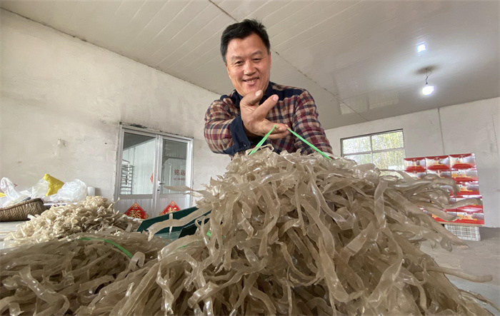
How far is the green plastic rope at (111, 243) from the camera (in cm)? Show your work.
Edge pixels: (81, 237), (132, 256)
True size: about 10.9 cm
Apparent size = sqrt((132 - 81)^2 + (256 - 237)^2) = 54 px
Focal length: about 210 px
Depth = focal length * true size / apparent size = 210 * 10.9 / 54 = 42.4 cm
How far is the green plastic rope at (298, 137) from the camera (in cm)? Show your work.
Edge pixels: (248, 153), (332, 158)
True size: about 17.0 cm
Apparent size = sqrt((332 - 248)^2 + (158 - 153)^2) = 84 px
Depth = focal length * true size / apparent size = 210 * 17.0 / 84 = 42.5 cm
